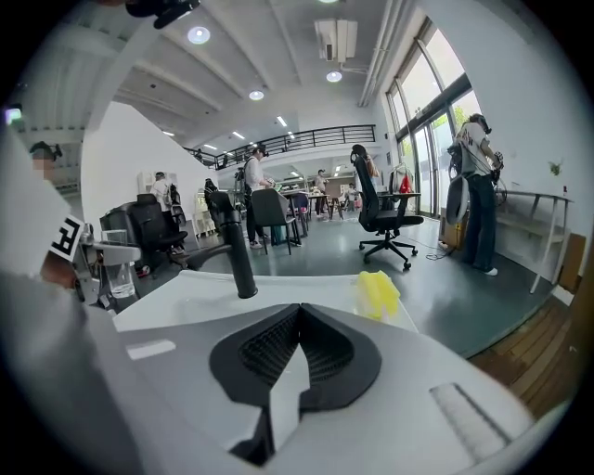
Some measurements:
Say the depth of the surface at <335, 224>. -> 3.24 metres
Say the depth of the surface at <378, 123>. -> 4.01 metres
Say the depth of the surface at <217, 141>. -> 6.01 metres
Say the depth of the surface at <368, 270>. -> 1.18 metres
